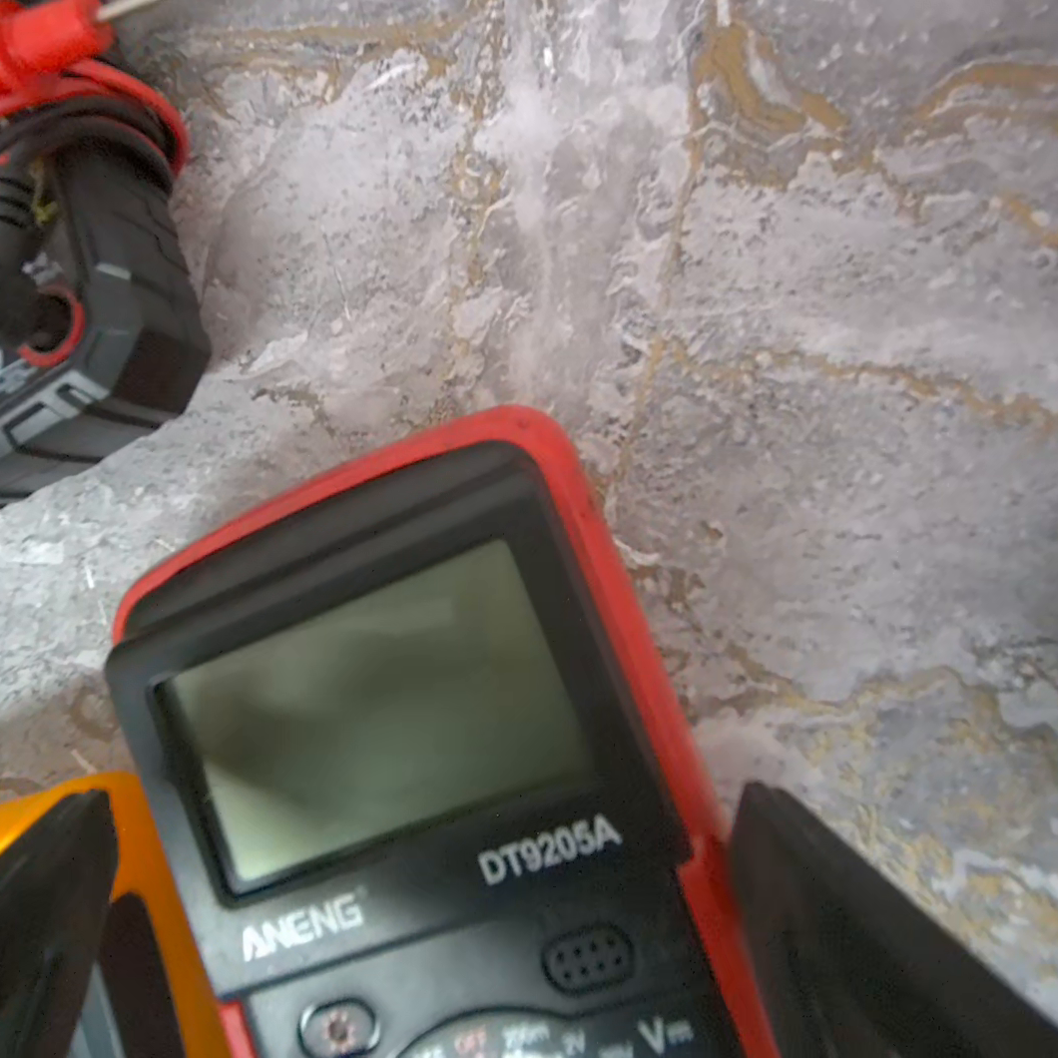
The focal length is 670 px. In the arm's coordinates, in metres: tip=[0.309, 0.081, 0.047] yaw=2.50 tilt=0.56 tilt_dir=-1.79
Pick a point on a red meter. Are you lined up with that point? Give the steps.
Red meter: at (389, 742)
Where the gripper would land: (444, 816)
Gap right in the picture ≈ -0.009 m
Gap up in the picture ≈ 0.010 m
Picture right, in the arm's axes = (cos(yaw), sin(yaw)) = (cos(2.50), sin(2.50)) = (-0.801, 0.598)
Picture up, in the arm's axes = (-sin(yaw), cos(yaw)) = (-0.598, -0.801)
Move = gap right × picture right + gap up × picture up = -0.009 × (-0.801, 0.598) + 0.010 × (-0.598, -0.801) = (0.001, -0.013) m
Target = tip + move = (0.309, 0.081) + (0.001, -0.013) = (0.310, 0.068) m
Length of the move = √(0.001² + (-0.013)²) = 0.013 m
Lined up (within 0.02 m)? 0.013 < 0.02, so yes
